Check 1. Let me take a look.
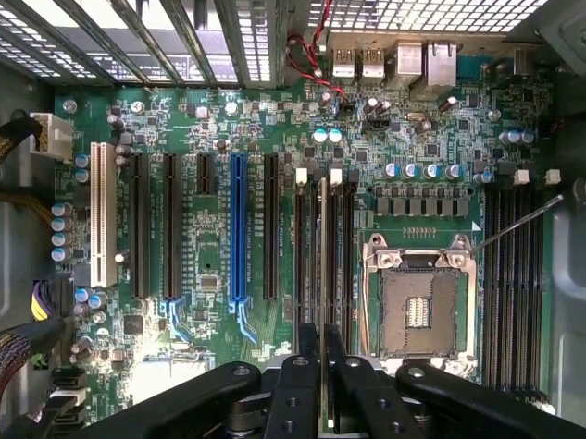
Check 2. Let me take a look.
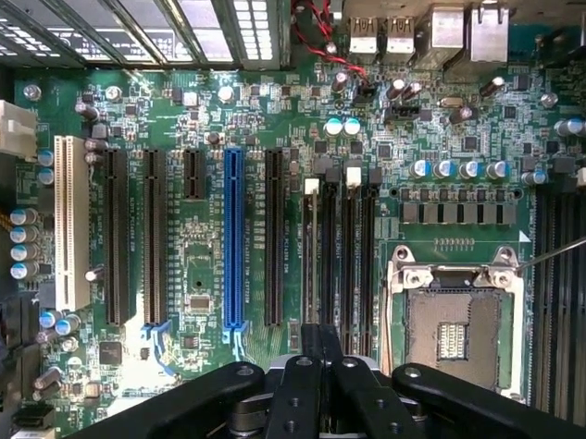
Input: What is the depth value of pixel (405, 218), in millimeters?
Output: The camera is 188 mm from pixel (405, 218).
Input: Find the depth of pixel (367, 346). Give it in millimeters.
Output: 190 mm.
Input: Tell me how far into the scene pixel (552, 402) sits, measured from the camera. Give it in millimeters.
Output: Looks like 194 mm.
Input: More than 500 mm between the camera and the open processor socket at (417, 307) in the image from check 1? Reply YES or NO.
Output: NO
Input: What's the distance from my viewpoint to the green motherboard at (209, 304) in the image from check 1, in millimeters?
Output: It's 230 mm away.
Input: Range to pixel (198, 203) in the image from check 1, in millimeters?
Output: It's roughly 229 mm from the lens.
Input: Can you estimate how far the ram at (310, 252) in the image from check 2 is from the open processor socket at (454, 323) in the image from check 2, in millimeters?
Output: It's about 85 mm.
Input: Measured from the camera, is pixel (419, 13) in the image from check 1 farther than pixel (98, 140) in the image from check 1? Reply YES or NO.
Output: NO
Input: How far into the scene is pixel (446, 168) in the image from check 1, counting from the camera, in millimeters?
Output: Depth: 235 mm.
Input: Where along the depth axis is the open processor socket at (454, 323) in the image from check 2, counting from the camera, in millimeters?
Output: Close to 192 mm.
